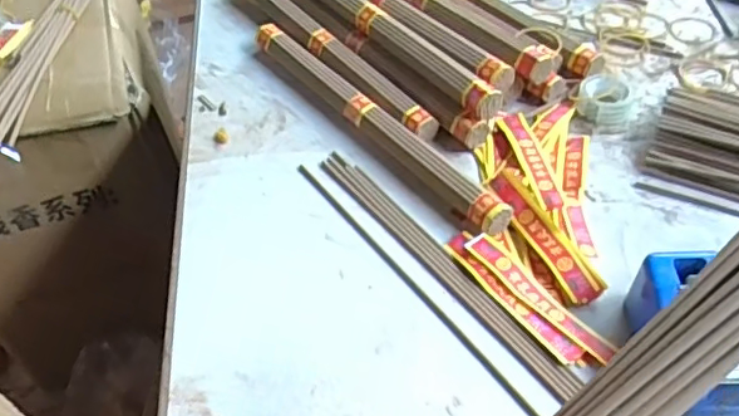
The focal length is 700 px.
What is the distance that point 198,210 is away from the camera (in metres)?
0.541

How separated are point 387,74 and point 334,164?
0.356 ft

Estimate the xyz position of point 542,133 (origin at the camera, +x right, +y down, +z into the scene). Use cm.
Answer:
(14.1, -6.0, 57.0)

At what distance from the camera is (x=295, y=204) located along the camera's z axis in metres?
0.543

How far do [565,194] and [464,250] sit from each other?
0.094 m

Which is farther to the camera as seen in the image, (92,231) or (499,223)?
(92,231)

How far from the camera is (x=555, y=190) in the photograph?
1.709 ft

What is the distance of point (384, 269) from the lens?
0.496m

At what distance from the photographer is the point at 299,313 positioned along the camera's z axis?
47.6 centimetres

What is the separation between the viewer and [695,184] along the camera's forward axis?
0.540m

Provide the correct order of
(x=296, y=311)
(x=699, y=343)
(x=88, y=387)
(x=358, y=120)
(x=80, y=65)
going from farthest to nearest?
(x=88, y=387) > (x=80, y=65) > (x=358, y=120) > (x=296, y=311) > (x=699, y=343)

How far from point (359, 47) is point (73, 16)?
35.7 centimetres

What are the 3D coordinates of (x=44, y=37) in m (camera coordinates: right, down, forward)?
(-0.350, -0.184, 0.753)

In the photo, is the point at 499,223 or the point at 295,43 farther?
the point at 295,43

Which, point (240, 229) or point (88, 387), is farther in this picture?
point (88, 387)

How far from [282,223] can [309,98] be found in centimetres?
14.9

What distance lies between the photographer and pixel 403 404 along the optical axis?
42.7cm

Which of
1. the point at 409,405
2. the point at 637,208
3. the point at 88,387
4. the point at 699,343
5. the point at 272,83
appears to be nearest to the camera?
the point at 699,343

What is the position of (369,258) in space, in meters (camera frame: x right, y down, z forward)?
(0.000, 0.036, 0.504)

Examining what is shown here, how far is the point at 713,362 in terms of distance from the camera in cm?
23.6

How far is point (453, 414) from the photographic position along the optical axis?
1.378ft

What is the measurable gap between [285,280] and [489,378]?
15.7 cm

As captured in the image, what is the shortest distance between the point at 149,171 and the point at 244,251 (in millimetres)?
298
